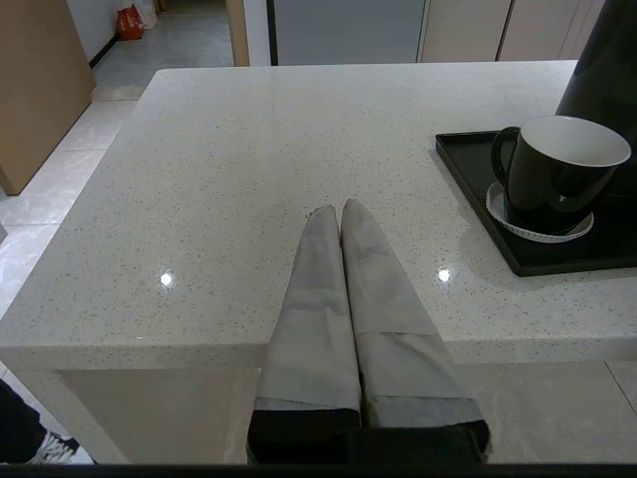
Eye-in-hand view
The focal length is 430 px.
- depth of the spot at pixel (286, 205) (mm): 473
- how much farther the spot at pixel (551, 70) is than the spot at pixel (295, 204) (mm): 271
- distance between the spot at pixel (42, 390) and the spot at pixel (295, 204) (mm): 299
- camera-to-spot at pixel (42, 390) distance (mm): 366
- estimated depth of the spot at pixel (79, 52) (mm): 2241
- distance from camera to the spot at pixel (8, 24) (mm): 1650
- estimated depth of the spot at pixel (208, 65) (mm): 2745
